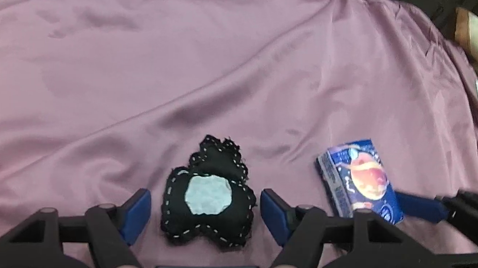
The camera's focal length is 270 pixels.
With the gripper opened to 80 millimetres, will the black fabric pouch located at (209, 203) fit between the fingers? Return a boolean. True
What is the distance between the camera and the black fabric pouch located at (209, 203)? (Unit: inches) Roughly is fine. Relative to the camera, the black fabric pouch located at (209, 203) sits at a depth of 6 inches.
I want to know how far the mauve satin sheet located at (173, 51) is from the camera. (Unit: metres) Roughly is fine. In this image, the depth of the mauve satin sheet located at (173, 51) is roughly 0.22 metres.
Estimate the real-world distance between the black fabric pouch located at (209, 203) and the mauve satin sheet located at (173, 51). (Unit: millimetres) From the black fabric pouch located at (209, 203) to the mauve satin sheet located at (173, 51) it is 130 millimetres.
